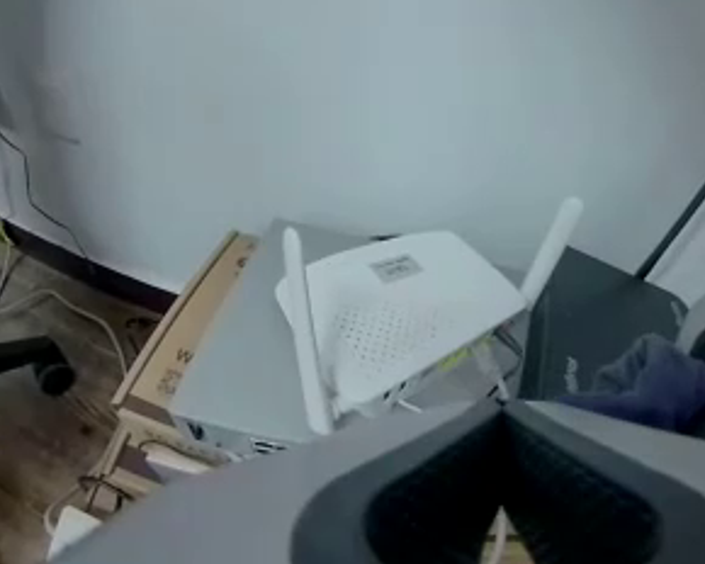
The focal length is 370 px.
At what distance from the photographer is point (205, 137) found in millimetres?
424

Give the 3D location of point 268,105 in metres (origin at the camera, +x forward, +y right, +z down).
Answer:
(0.374, -0.096, -0.178)

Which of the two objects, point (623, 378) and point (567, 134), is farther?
point (567, 134)

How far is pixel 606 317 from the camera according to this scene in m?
0.27

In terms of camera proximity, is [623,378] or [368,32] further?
[368,32]

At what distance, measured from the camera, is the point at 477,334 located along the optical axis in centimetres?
26.6

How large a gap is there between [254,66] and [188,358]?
10.81 inches

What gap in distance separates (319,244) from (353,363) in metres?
0.17

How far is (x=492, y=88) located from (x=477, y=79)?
0.055 feet

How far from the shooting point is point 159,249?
0.59m

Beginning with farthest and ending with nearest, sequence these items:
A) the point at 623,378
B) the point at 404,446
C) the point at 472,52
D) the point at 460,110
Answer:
the point at 460,110 → the point at 472,52 → the point at 623,378 → the point at 404,446

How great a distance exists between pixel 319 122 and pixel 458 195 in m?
0.17

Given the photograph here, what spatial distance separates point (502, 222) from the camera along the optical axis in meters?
0.39

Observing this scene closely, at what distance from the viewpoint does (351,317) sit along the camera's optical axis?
26.2 centimetres

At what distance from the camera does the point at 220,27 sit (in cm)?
32.7

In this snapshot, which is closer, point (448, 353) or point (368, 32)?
point (448, 353)

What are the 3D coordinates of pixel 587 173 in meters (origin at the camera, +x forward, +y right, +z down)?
(0.315, 0.238, -0.111)

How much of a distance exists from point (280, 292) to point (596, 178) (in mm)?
329

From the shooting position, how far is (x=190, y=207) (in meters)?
0.51

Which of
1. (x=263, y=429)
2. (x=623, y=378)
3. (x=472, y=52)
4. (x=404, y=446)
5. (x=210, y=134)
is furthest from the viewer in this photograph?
(x=210, y=134)

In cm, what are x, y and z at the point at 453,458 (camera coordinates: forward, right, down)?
(8.5, 2.2, 4.3)

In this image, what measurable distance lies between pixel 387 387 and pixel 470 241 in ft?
0.84

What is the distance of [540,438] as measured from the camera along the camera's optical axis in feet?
0.27
